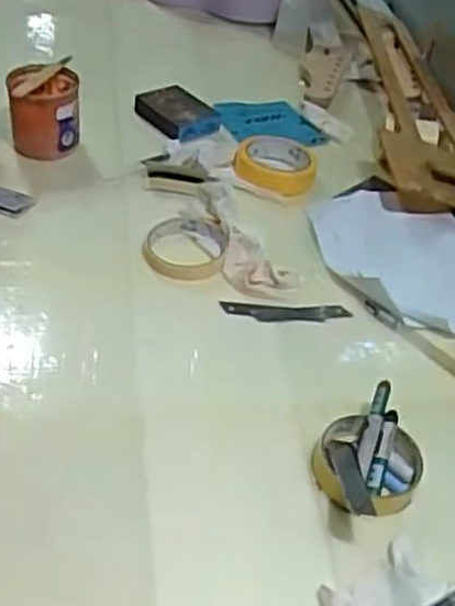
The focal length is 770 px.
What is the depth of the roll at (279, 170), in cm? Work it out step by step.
Edges: (232, 165), (316, 165)
Actual size ≈ 10.2 cm
Size in the image = 316 − 232 = 84 px
Depth = focal length × actual size ÷ size in the image = 770 × 10.2 ÷ 84 = 93.5 cm
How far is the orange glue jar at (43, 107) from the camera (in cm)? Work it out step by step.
Edges: (42, 64), (42, 160)
Actual size ≈ 11.4 cm
Size in the image = 160 − 64 = 96 px
Depth = focal length × actual size ÷ size in the image = 770 × 11.4 ÷ 96 = 91.4 cm
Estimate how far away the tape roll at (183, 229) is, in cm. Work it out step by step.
Edges: (141, 248), (226, 248)
Actual size ≈ 8.8 cm
Size in the image = 226 − 141 = 85 px
Depth = focal length × actual size ÷ size in the image = 770 × 8.8 ÷ 85 = 79.7 cm
